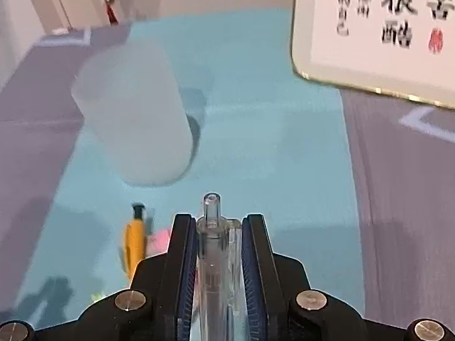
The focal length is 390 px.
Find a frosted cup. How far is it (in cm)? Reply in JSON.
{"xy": [136, 124], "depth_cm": 26.1}
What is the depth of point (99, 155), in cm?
34.6
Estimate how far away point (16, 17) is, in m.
0.72
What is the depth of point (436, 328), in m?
0.06
